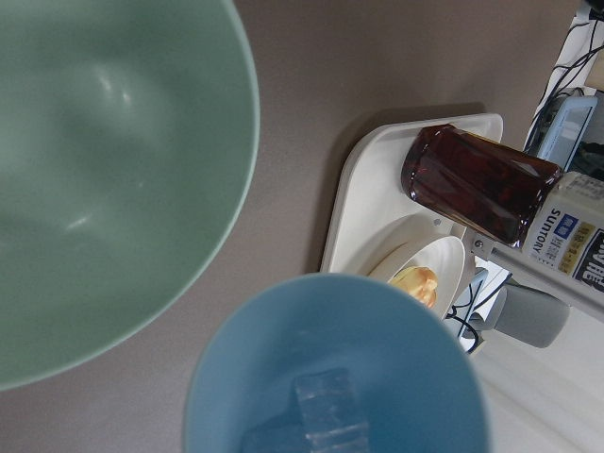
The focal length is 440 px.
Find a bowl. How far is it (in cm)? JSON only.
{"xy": [317, 323], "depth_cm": 15.7}
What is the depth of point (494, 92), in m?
0.389
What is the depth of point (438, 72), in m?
0.311
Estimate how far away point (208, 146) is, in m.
0.155
